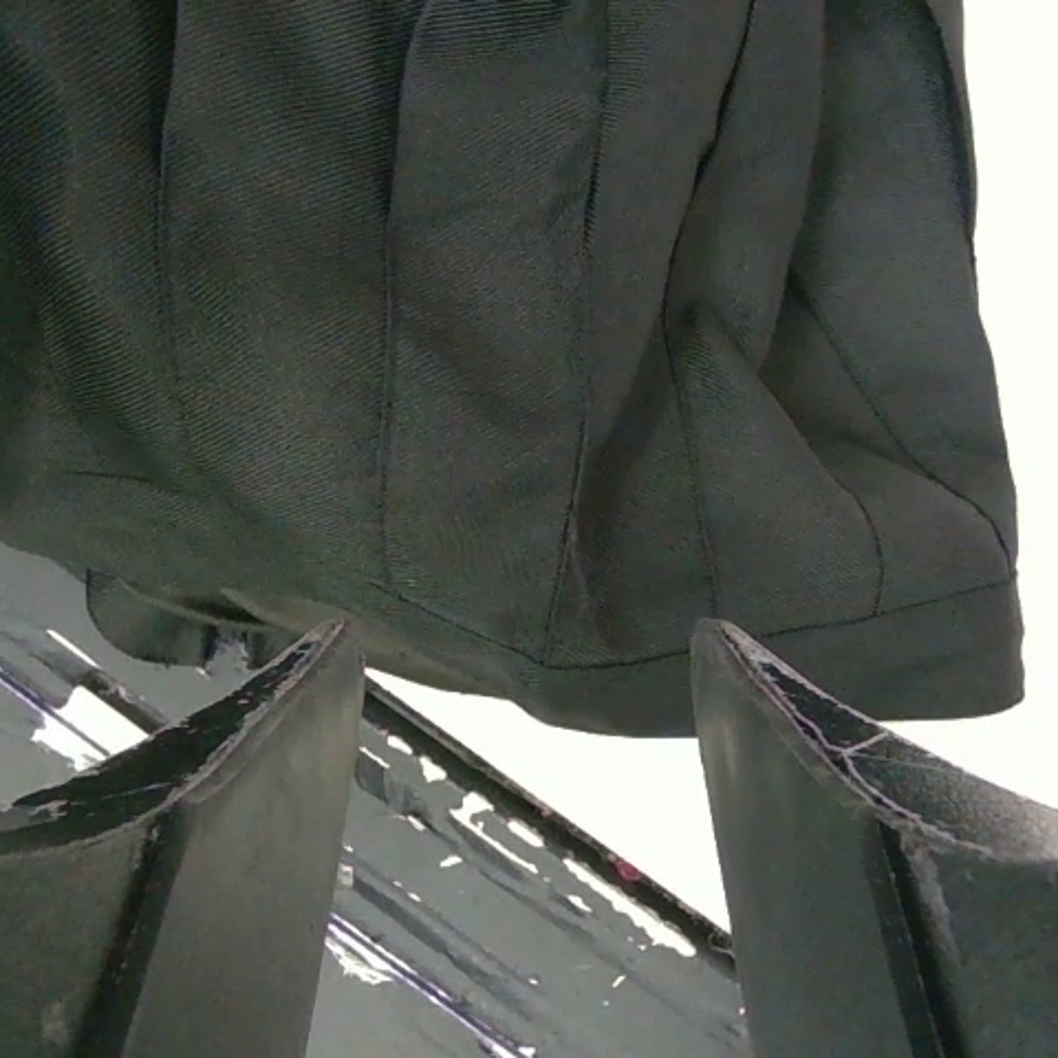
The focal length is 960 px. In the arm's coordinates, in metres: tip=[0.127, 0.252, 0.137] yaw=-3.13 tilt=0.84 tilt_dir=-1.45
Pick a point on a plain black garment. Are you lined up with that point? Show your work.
Plain black garment: pixel (417, 314)
Spot straight below the gripper: (554, 601)
Gap right in the image ≈ -0.026 m
Gap up in the image ≈ 0.057 m
Image right, in the arm's axes = (cos(yaw), sin(yaw)) = (cos(-3.13), sin(-3.13)) = (-1.000, -0.012)
Image up, in the arm's axes = (-sin(yaw), cos(yaw)) = (0.012, -1.000)
Move = gap right × image right + gap up × image up = -0.026 × (-1.000, -0.012) + 0.057 × (0.012, -1.000) = (0.027, -0.057) m
New position = tip + move = (0.127, 0.252) + (0.027, -0.057) = (0.154, 0.195) m
Distance to move = √(0.027² + (-0.057)²) = 0.063 m
Lined up (within 0.02 m)? 0.063 ≥ 0.02, so no
